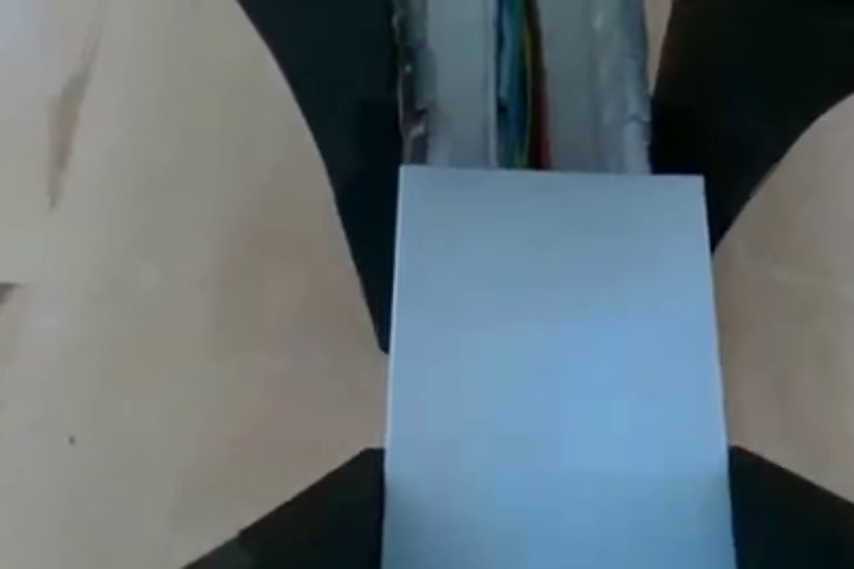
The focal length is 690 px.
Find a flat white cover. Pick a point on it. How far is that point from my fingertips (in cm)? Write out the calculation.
Where the fingertips would meet: pixel (559, 488), depth ≈ 10.9 cm
Flat white cover: pixel (548, 460), depth ≈ 10.1 cm
Forward = object depth - fingertip depth = 10.1 - 10.9 = -0.8 cm
Right of the fingertips ≈ -0.2 cm
Down from the fingertips ≈ -0.6 cm
Distance = √(forward² + right² + down²) = √((-0.8)² + (-0.2)² + (-0.6)²) = 1.0 cm
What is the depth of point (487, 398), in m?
0.103
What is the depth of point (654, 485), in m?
0.101
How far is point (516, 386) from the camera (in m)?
0.103
